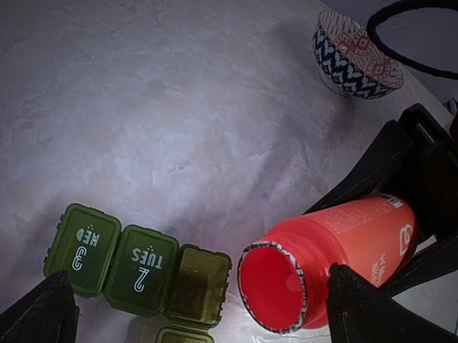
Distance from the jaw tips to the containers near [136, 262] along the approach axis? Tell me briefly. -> About 1.1 inches, forward only.
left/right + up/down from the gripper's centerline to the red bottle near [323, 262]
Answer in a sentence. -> It needs 1.8 inches right and 0.1 inches up.
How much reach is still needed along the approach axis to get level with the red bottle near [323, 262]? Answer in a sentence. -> I'd say 0.2 inches.
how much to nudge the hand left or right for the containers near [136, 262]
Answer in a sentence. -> I'd say 1.1 inches left.
